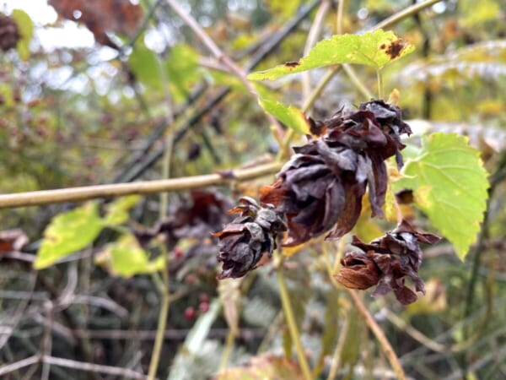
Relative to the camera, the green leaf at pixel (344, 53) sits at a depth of eight inches.
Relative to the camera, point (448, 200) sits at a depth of ten inches.
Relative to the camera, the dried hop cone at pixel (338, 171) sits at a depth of six inches.
